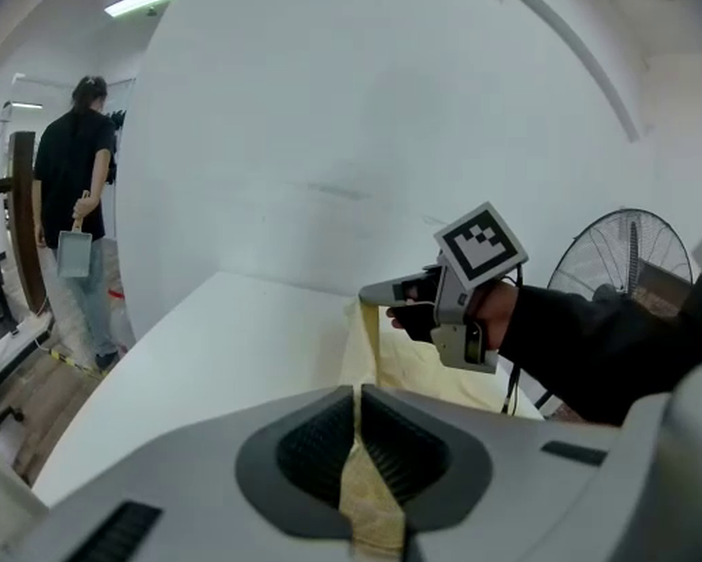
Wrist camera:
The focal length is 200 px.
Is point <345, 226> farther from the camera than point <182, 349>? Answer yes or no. Yes.
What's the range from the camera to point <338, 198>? Roughly 52.4 cm.
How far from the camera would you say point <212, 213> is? Roughly 49.0 cm.
